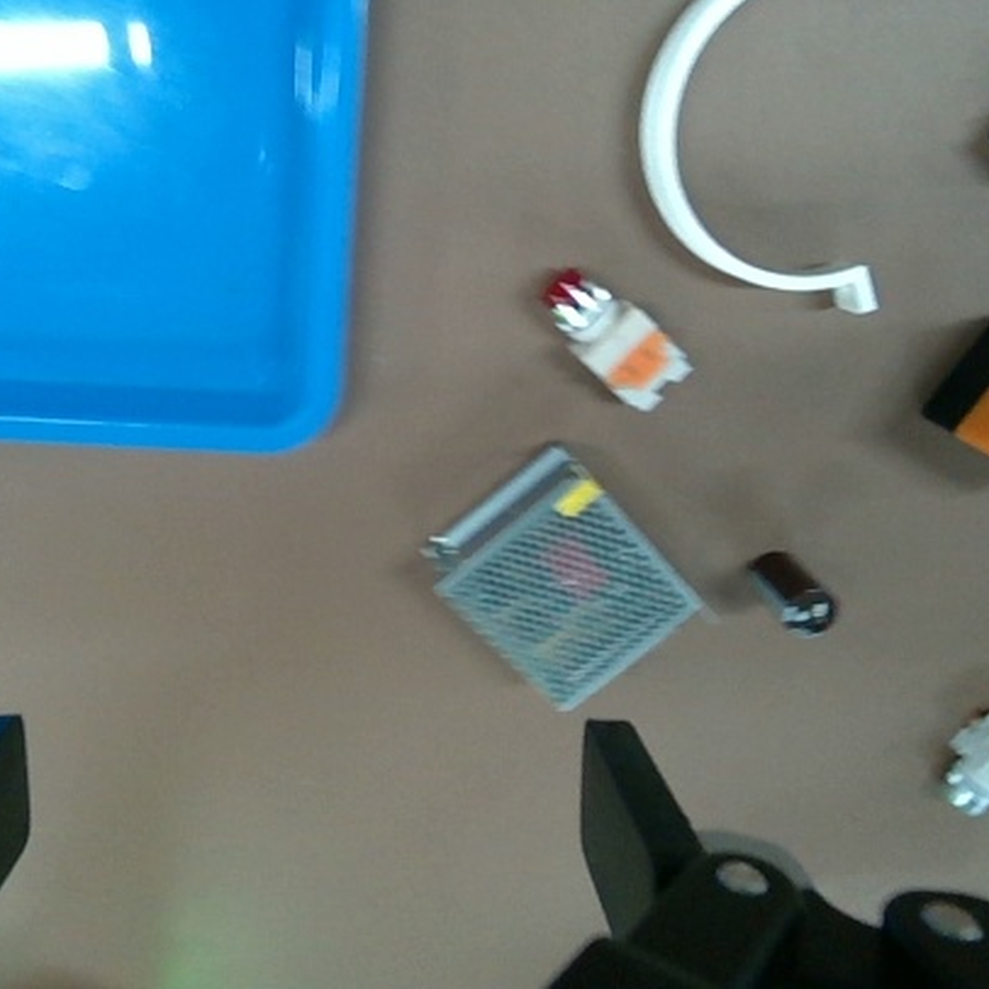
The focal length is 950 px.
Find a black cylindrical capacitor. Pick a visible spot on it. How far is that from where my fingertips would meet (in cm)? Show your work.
Where the fingertips would meet: at (304, 771), depth ≈ 16.4 cm
Black cylindrical capacitor: at (807, 610), depth ≈ 50.8 cm
Ahead = object depth − fingertip depth = 50.8 − 16.4 = 34.4 cm
Right of the fingertips ≈ 25.1 cm
Down from the fingertips ≈ 4.4 cm
Distance = √(ahead² + right² + down²) = √(34.4² + 25.1² + 4.4²) = 42.8 cm
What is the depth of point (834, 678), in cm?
57.9
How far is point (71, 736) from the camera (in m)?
0.569
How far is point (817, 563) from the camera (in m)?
0.553
